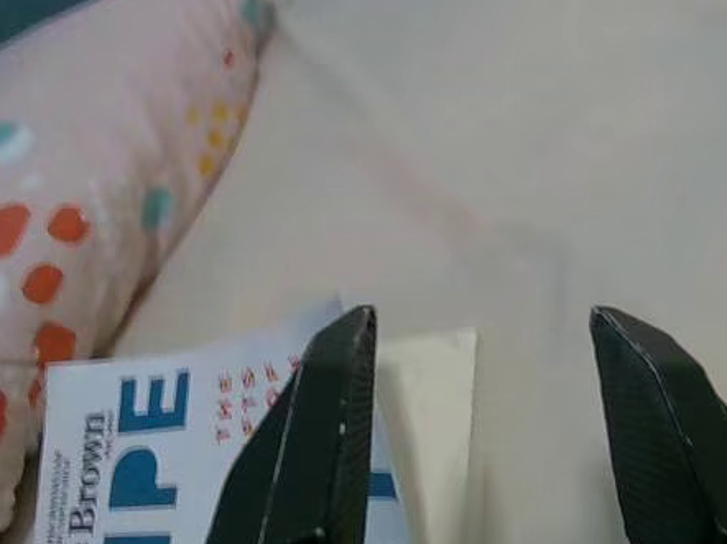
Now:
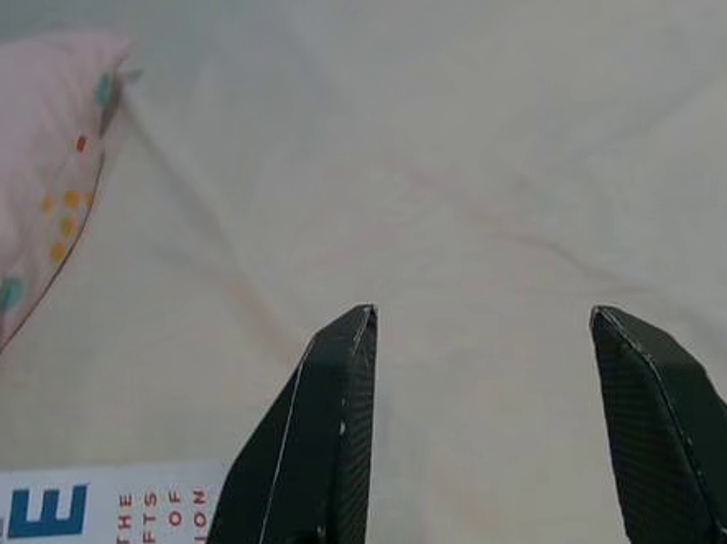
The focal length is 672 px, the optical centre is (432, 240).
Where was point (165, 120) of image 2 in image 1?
[313, 24]
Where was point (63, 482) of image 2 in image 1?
[167, 369]
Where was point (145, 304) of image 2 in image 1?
[284, 196]
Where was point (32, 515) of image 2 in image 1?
[139, 407]
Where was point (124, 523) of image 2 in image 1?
[224, 411]
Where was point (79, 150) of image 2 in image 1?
[227, 64]
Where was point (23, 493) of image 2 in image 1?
[131, 383]
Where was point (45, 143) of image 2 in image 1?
[189, 57]
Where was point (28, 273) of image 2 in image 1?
[177, 185]
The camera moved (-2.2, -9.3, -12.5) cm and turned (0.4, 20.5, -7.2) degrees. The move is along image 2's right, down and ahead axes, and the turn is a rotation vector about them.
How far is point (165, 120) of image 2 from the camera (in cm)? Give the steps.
In image 1: (313, 24)
Lens distortion: small
Corrected for the turn = (313, 24) rotated by (-0.4, -20.5, 7.2) degrees = (71, -31)
Disparity in y = -31 − 120 = -151 px
Pixels from centre = -31 − 240 = -271 px
Depth = (focal length × move down − pixels from centre × move ahead) / disparity = (672 × (-9.3) − (-271) × (-12.5)) / (-151) = (-6249.6 − 3387.5) / (-151) = -9637.1 / (-151) = 63.8 cm
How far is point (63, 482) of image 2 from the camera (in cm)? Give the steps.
In image 1: (167, 369)
Lens distortion: small
Corrected for the turn = (167, 369) rotated by (-0.4, -20.5, 7.2) degrees = (-194, 347)
Disparity in x = -194 − 63 = -257 px
Pixels from centre = -194 − 432 = -626 px
Depth = (focal length × move right − pixels from centre × move ahead) / disparity = (672 × (-2.2) − (-626) × (-12.5)) / (-257) = (-1478.4 − 7825) / (-257) = -9303.4 / (-257) = 36.2 cm
